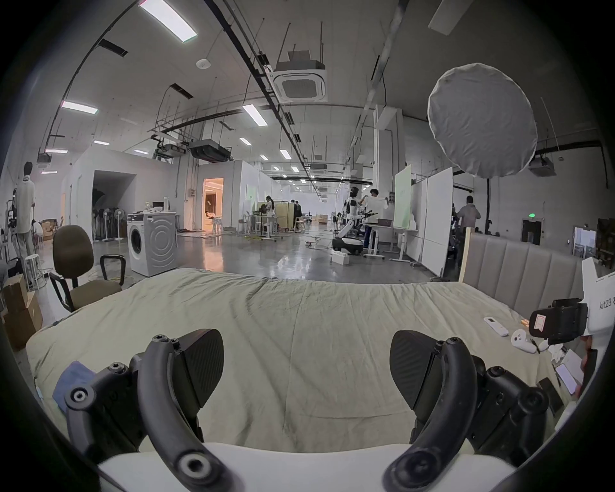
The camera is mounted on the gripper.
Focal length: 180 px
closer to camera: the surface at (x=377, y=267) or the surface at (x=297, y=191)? the surface at (x=377, y=267)
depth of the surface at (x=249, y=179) approximately 683 cm
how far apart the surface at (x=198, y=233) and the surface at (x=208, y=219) approximately 100 cm
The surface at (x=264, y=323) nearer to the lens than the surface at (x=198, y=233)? yes
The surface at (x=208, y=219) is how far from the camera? approximately 678 cm
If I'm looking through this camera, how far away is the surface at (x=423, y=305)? approximately 70 cm
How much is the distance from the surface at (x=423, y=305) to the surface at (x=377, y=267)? approximately 254 cm
